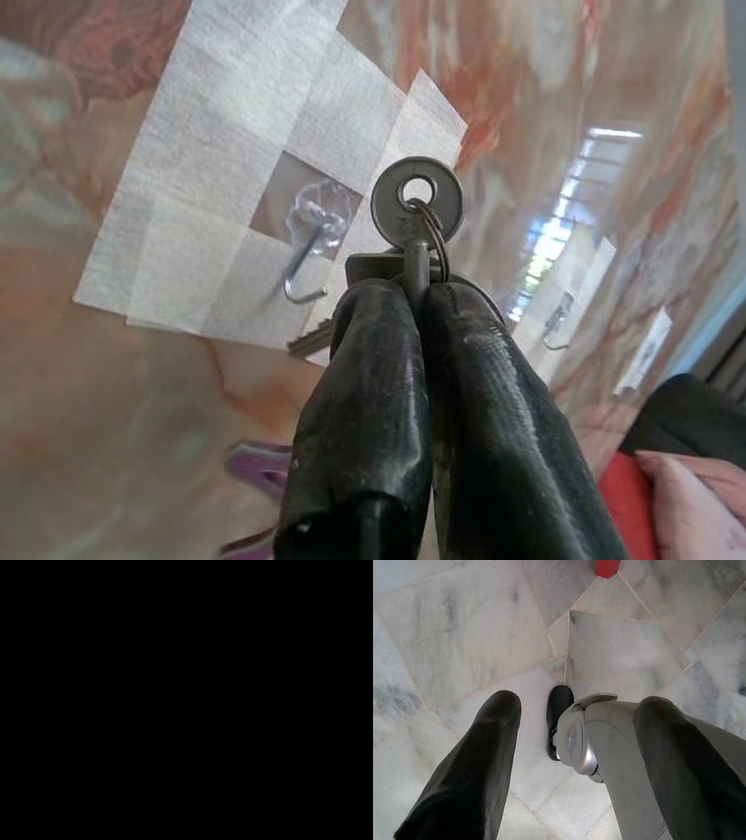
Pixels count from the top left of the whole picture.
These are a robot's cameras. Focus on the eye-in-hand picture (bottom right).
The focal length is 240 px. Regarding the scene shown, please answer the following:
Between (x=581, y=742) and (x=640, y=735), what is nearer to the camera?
(x=640, y=735)

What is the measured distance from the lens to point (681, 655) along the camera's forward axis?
664 millimetres

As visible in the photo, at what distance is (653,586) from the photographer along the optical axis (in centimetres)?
64.9

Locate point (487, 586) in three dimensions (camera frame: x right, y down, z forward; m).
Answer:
(-0.193, -0.296, 0.617)

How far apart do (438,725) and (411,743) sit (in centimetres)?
8.3

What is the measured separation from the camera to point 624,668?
65.2 centimetres

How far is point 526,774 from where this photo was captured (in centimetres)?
63.3

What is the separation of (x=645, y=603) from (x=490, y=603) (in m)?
0.413

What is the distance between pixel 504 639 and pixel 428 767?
0.387 metres

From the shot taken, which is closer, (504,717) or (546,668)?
(504,717)

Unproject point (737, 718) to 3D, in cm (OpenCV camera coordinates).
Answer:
(50.7, 5.1, 68.4)

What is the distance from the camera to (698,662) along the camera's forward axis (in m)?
0.669

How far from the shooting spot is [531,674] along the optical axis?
63.1 centimetres

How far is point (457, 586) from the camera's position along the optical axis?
61.3 cm

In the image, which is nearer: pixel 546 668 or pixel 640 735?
pixel 640 735

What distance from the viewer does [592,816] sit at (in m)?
0.649

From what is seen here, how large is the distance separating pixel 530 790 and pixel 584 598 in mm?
531

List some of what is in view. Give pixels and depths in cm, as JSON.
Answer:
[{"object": "marble floor", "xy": [460, 630], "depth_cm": 61.7}]
